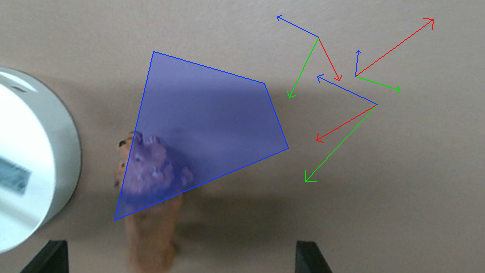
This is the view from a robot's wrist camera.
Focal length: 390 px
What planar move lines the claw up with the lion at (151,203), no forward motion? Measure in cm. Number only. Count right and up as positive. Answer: -2, 1
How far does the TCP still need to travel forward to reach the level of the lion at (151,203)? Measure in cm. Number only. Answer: 3
